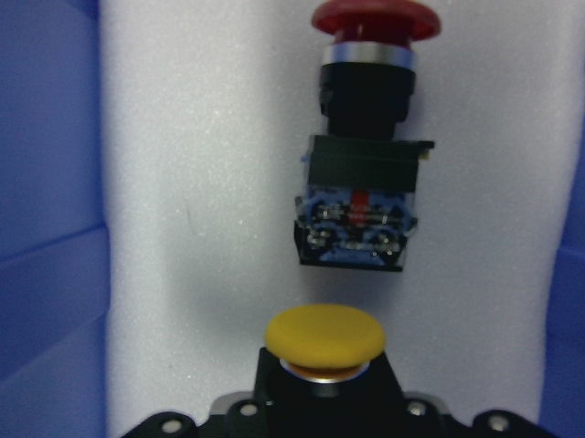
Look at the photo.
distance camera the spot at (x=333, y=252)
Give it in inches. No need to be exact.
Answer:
Close to 5 inches.
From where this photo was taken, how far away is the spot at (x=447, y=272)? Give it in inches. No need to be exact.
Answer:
It's 6 inches away.
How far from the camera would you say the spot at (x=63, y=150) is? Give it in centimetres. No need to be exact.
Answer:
The camera is 13 centimetres from the spot at (x=63, y=150).
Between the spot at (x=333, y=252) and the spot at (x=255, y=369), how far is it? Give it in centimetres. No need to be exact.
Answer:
Around 7 centimetres, point to point.
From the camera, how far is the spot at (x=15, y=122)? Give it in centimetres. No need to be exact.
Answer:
Estimated at 11 centimetres.
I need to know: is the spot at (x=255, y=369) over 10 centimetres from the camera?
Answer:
Yes
